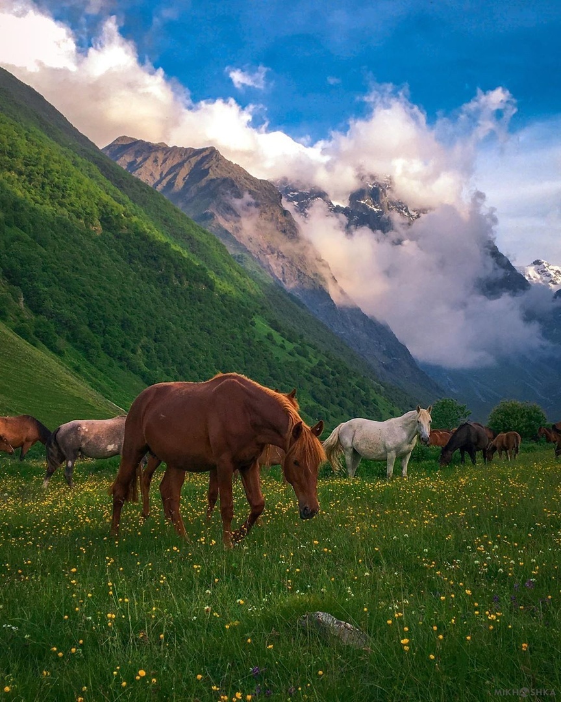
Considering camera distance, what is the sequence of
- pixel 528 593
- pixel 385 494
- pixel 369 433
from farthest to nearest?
1. pixel 369 433
2. pixel 385 494
3. pixel 528 593

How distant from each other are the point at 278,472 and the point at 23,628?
62.3ft

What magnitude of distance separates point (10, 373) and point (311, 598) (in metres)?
63.6

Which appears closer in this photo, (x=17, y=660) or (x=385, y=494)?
(x=17, y=660)

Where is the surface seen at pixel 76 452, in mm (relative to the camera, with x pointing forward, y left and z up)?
(21406, 8106, -4034)

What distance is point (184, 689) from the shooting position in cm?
436

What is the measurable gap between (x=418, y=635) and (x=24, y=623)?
13.0ft

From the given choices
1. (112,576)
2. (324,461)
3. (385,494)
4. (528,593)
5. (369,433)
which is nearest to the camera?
(528,593)

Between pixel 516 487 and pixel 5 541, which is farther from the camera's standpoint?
pixel 516 487

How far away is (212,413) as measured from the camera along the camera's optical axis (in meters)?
9.90

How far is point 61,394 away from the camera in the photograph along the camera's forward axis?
62719 millimetres

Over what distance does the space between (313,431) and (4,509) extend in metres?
9.41

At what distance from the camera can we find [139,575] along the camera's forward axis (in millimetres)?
7117

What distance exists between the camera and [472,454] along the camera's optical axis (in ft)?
86.6

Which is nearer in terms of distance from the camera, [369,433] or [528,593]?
[528,593]

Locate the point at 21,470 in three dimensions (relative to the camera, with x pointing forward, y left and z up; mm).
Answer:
(25219, 12131, -5572)

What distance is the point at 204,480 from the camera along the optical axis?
22062 mm

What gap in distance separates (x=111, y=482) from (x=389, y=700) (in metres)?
18.6

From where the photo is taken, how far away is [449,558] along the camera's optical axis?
25.7ft

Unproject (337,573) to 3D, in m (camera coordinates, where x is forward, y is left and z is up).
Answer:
(7.04, -0.75, -2.90)

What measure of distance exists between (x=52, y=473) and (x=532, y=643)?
20280mm

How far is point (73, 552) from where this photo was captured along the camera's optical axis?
29.5 ft

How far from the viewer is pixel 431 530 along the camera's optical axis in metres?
9.23
